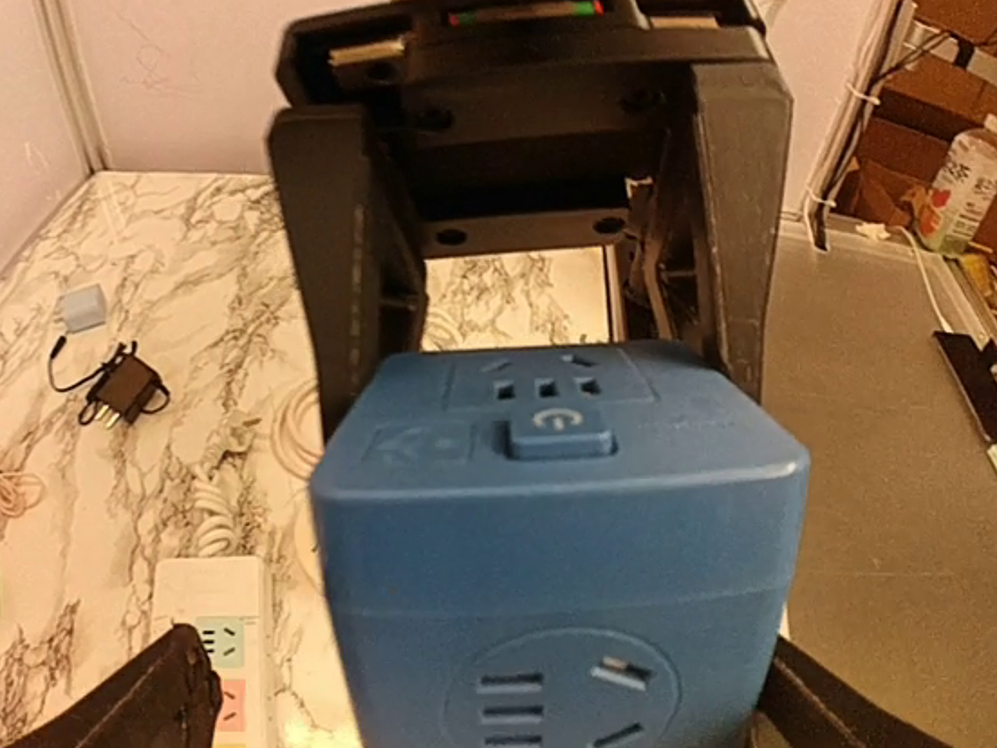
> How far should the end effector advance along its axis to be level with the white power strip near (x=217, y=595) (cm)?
19.1 centimetres
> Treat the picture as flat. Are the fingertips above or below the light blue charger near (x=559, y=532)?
below
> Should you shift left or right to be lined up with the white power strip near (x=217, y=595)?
left
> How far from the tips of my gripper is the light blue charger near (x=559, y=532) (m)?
0.047 metres
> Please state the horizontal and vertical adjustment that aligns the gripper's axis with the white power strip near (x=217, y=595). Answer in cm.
15.8 centimetres to the left / 20.6 centimetres down
